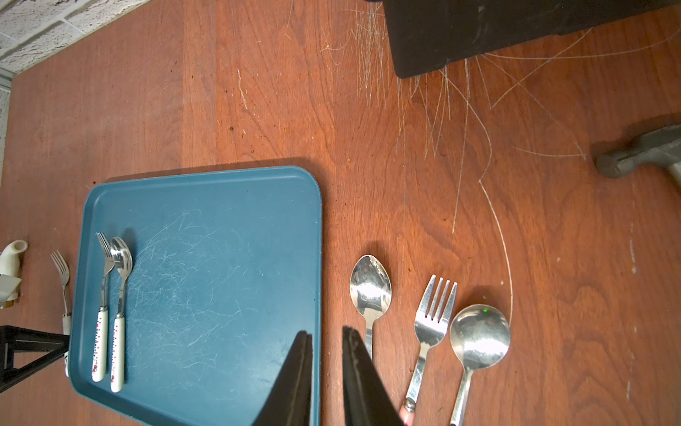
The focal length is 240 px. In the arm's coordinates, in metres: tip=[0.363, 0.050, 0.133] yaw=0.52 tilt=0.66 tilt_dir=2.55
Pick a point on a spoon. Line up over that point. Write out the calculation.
Spoon: pixel (370, 281)
Spot straight below the gripper: (332, 346)
Error right in the image ≈ -0.004 m
Error up in the image ≈ 0.007 m
Image right, in the arm's axes = (cos(yaw), sin(yaw)) = (cos(0.52), sin(0.52)) = (0.868, 0.497)
Image up, in the arm's axes = (-sin(yaw), cos(yaw)) = (-0.497, 0.868)
Move = error right × image right + error up × image up = -0.004 × (0.868, 0.497) + 0.007 × (-0.497, 0.868) = (-0.007, 0.004) m
Target = tip + move = (0.363, 0.050) + (-0.007, 0.004) = (0.356, 0.054) m
Length of the move = √((-0.007)² + 0.004²) = 0.008 m
Already lined up (within 0.02 m)? 0.008 < 0.02, so yes
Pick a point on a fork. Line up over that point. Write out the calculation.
Fork: pixel (431, 323)
Spot straight below the gripper: (332, 346)
Error right in the image ≈ 0.042 m
Error up in the image ≈ -0.021 m (measured parallel to the ground, though from here the point appears above the landing spot)
Image right, in the arm's axes = (cos(yaw), sin(yaw)) = (cos(0.52), sin(0.52)) = (0.868, 0.497)
Image up, in the arm's axes = (-sin(yaw), cos(yaw)) = (-0.497, 0.868)
Move = error right × image right + error up × image up = 0.042 × (0.868, 0.497) + (-0.021) × (-0.497, 0.868) = (0.047, 0.003) m
Target = tip + move = (0.363, 0.050) + (0.047, 0.003) = (0.410, 0.053) m
Length of the move = √(0.047² + 0.003²) = 0.047 m
Already lined up (within 0.02 m)? 0.047 ≥ 0.02, so no
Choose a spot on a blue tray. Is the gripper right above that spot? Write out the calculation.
Blue tray: pixel (221, 234)
Spot straight below the gripper: (332, 346)
Error right in the image ≈ -0.173 m
Error up in the image ≈ 0.044 m
Image right, in the arm's axes = (cos(yaw), sin(yaw)) = (cos(0.52), sin(0.52)) = (0.868, 0.497)
Image up, in the arm's axes = (-sin(yaw), cos(yaw)) = (-0.497, 0.868)
Move = error right × image right + error up × image up = -0.173 × (0.868, 0.497) + 0.044 × (-0.497, 0.868) = (-0.172, -0.048) m
Target = tip + move = (0.363, 0.050) + (-0.172, -0.048) = (0.191, 0.002) m
Length of the move = √((-0.172)² + (-0.048)²) = 0.179 m
Lined up (within 0.02 m)? 0.179 ≥ 0.02, so no
